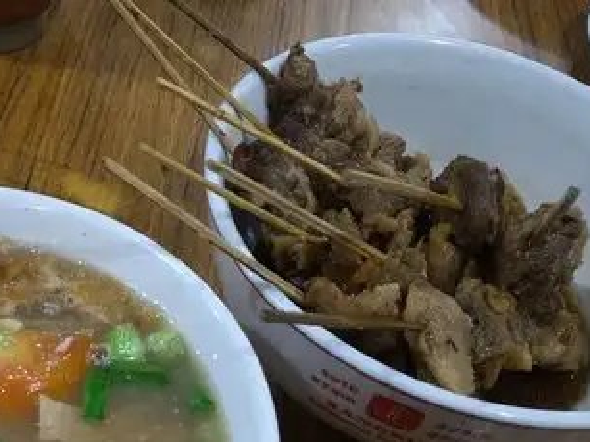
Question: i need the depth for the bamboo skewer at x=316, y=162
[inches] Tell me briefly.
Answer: The bamboo skewer at x=316, y=162 is at a depth of 17.0 inches.

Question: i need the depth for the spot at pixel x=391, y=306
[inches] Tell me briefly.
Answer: The spot at pixel x=391, y=306 is at a depth of 16.1 inches.

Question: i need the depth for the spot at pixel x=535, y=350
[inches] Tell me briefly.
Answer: The spot at pixel x=535, y=350 is at a depth of 16.8 inches.

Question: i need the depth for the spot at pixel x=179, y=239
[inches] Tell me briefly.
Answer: The spot at pixel x=179, y=239 is at a depth of 19.0 inches.

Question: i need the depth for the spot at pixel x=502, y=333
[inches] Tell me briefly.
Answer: The spot at pixel x=502, y=333 is at a depth of 16.5 inches.

